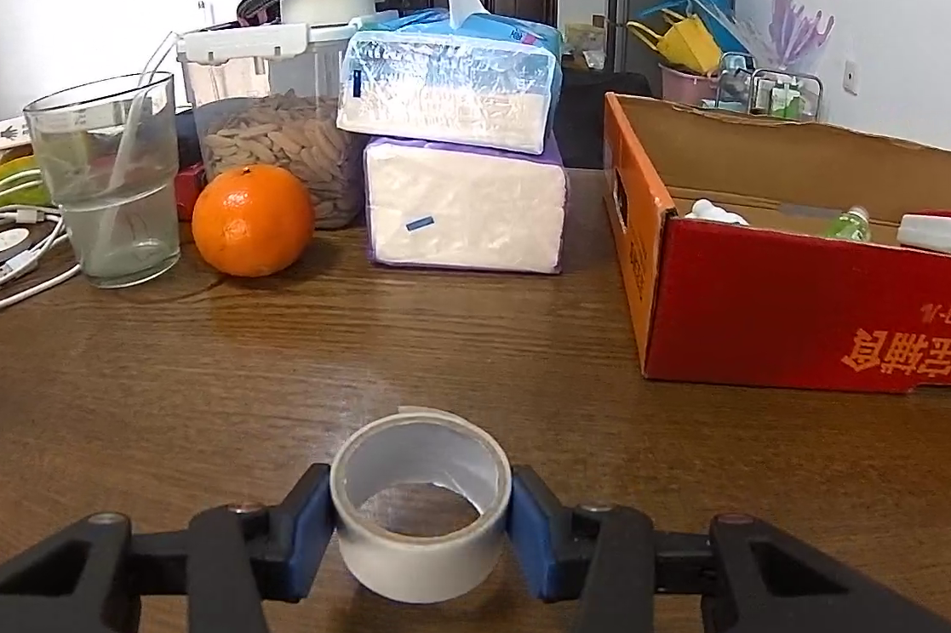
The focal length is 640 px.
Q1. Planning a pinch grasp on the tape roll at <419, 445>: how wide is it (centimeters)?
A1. About 3.7 centimeters, judging by the image.

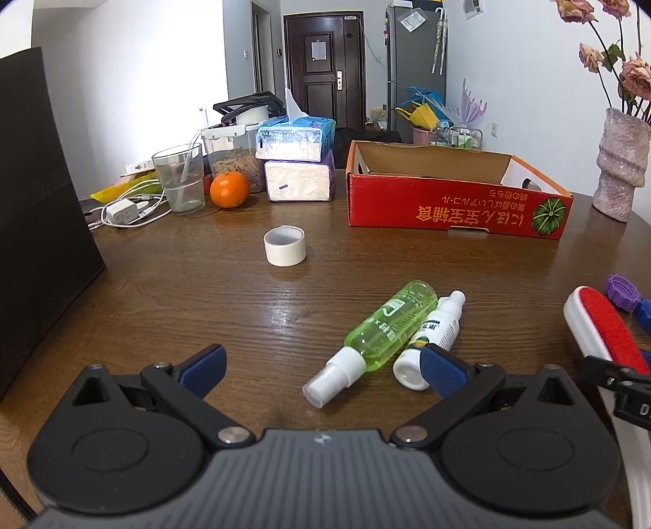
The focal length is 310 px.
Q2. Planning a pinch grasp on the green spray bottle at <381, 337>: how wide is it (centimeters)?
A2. About 3.1 centimeters, judging by the image.

